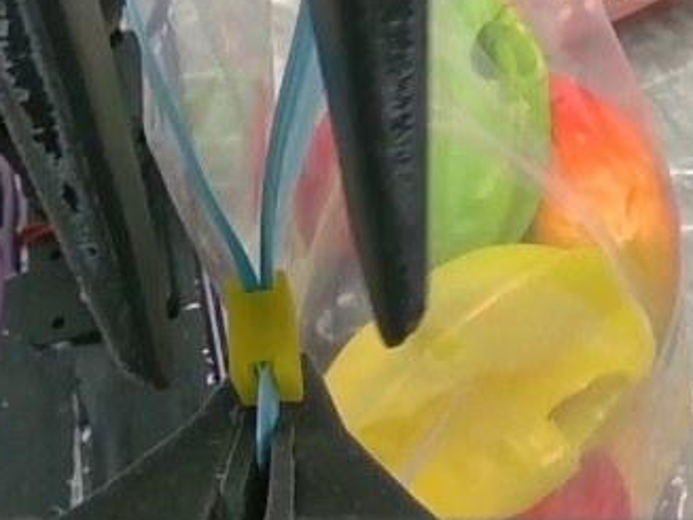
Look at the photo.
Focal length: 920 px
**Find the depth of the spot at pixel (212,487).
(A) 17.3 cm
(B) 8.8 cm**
(B)

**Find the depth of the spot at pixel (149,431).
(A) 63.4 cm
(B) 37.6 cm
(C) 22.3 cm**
(B)

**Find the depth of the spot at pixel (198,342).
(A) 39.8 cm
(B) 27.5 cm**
(A)

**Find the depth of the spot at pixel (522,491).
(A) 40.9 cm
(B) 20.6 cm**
(B)

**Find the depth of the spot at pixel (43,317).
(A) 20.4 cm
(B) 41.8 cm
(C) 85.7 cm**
(B)

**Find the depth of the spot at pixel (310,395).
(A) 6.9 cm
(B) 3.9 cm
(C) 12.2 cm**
(C)

